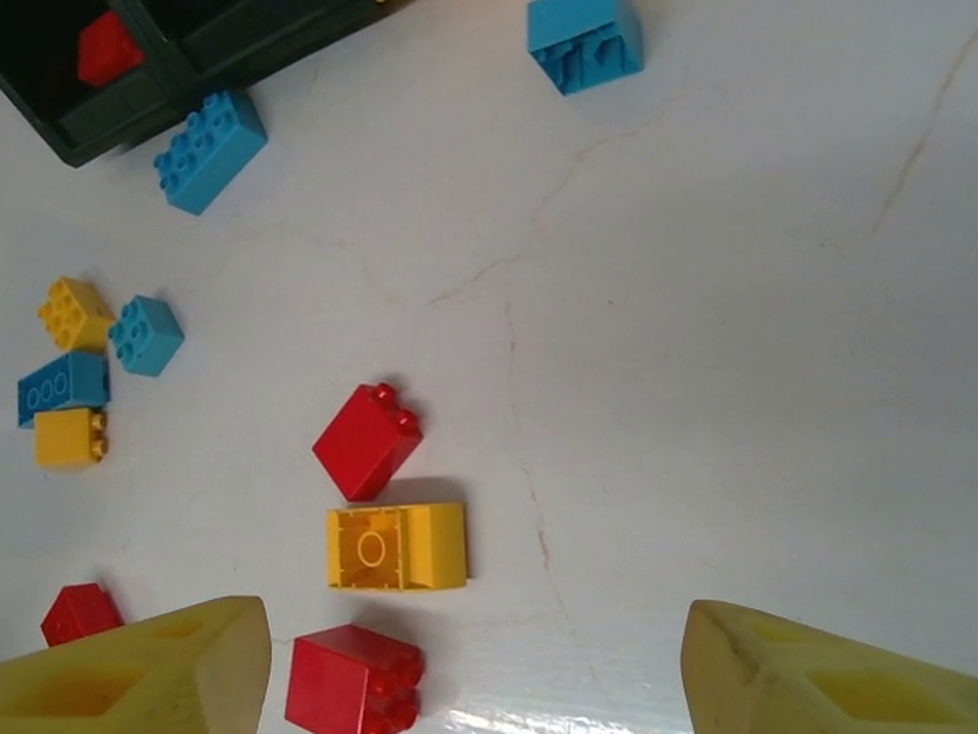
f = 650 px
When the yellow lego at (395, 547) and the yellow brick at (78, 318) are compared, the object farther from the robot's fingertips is the yellow brick.
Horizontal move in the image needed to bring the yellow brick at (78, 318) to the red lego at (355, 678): right.
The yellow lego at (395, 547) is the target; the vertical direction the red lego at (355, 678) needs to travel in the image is up.
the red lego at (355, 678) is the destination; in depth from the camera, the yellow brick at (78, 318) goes closer
